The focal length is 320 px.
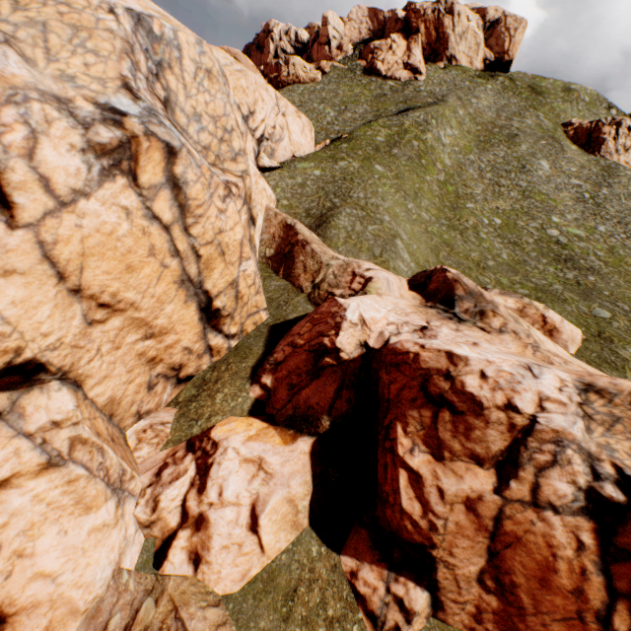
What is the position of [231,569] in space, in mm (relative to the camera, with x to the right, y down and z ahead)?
(-2822, 8500, 10562)

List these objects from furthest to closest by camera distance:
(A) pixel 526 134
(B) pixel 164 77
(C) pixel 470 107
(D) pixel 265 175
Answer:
(C) pixel 470 107 → (A) pixel 526 134 → (D) pixel 265 175 → (B) pixel 164 77

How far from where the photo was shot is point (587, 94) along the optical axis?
65.4m

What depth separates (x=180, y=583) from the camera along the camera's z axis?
9969 millimetres

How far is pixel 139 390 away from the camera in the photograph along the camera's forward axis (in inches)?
529

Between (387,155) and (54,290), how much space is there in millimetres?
36885

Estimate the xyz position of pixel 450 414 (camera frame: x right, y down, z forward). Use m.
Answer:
(4.91, 3.62, 11.52)

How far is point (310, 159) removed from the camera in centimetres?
3459

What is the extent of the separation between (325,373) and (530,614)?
10163mm

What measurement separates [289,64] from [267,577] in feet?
276

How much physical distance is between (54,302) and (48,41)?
24.7 feet

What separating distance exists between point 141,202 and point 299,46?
90621 millimetres

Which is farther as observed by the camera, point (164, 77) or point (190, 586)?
point (164, 77)

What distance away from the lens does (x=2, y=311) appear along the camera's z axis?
26.4 feet

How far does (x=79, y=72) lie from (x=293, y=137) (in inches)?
1166

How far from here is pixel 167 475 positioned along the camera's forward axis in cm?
1205

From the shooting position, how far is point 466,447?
11.1 metres

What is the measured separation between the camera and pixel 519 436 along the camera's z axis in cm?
1061

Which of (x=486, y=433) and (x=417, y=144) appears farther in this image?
(x=417, y=144)

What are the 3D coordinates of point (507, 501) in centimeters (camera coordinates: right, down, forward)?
(602, 583, 990)

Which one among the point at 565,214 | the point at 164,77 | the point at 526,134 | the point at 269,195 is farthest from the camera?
the point at 526,134

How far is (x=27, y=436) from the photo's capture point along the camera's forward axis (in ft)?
30.2

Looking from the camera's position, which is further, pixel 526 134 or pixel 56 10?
pixel 526 134
